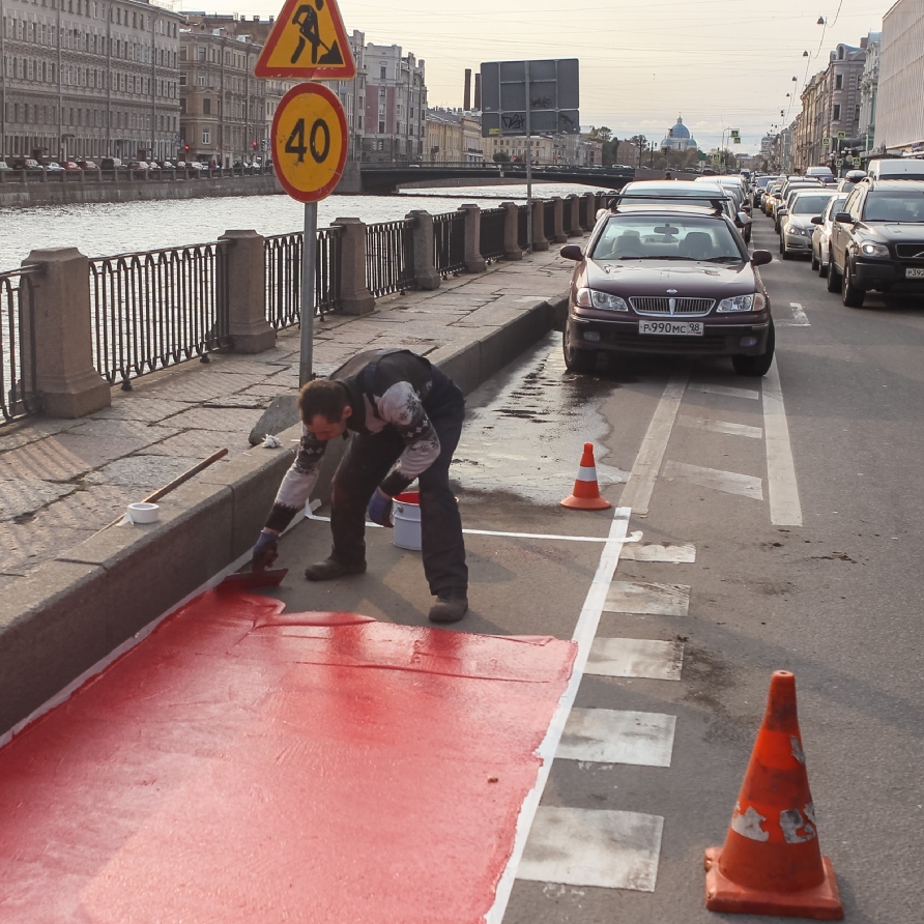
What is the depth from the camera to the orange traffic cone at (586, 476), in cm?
843.8
